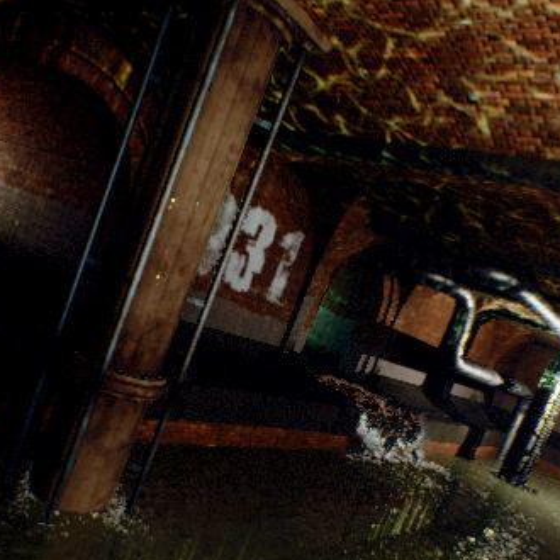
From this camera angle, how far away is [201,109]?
5.62m

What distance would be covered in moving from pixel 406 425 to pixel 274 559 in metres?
5.64

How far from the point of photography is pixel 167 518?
9.72 m

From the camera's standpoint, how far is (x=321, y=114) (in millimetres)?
8084

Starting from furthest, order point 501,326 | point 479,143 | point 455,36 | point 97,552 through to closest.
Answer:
point 501,326
point 97,552
point 479,143
point 455,36

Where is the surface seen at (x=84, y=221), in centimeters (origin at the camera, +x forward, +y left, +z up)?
(1231, 445, 124)

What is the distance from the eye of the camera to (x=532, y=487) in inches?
998

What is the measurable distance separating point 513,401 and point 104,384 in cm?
2803

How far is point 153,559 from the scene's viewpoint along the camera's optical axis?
973 centimetres

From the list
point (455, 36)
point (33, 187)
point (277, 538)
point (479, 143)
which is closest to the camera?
point (455, 36)

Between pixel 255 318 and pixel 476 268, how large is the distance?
5.51 m

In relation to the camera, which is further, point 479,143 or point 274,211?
point 274,211

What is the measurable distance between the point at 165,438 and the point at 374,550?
421 inches

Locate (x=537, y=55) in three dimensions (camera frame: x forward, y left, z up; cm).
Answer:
(523, -225, 192)

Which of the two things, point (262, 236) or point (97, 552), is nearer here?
point (97, 552)

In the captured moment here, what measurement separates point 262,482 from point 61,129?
30.8 ft

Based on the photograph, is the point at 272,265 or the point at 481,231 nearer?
the point at 481,231

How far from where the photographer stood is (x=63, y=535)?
5.29 m

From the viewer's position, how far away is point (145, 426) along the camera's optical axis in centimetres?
878

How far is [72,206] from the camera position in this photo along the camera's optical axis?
1278 cm

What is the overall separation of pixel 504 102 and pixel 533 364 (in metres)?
26.4

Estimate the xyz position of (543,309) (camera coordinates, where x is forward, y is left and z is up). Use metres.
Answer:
(15.13, -7.10, -0.93)

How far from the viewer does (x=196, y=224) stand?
236 inches
